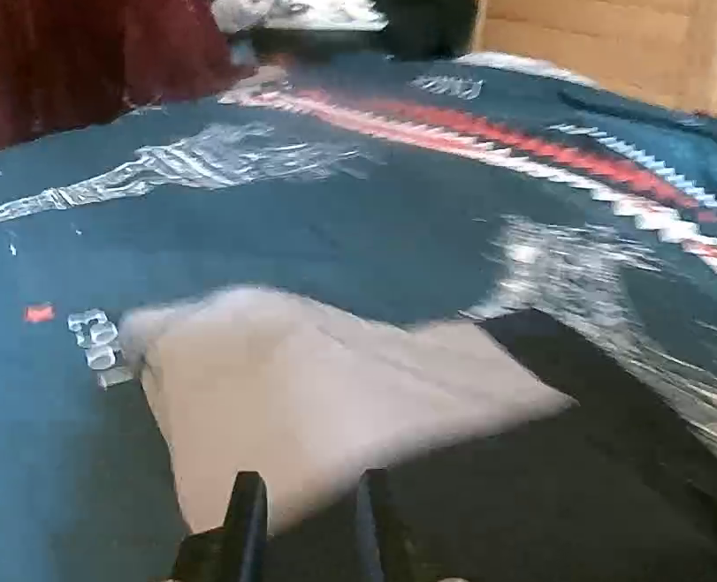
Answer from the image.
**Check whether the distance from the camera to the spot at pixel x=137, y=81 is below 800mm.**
nope

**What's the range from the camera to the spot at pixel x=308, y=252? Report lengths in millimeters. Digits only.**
469

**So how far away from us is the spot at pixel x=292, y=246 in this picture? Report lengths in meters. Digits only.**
0.476

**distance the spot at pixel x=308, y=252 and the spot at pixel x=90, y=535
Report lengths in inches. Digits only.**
12.5

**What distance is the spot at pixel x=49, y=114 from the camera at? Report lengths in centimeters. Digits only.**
115.6

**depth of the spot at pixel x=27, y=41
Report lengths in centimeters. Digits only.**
106.9

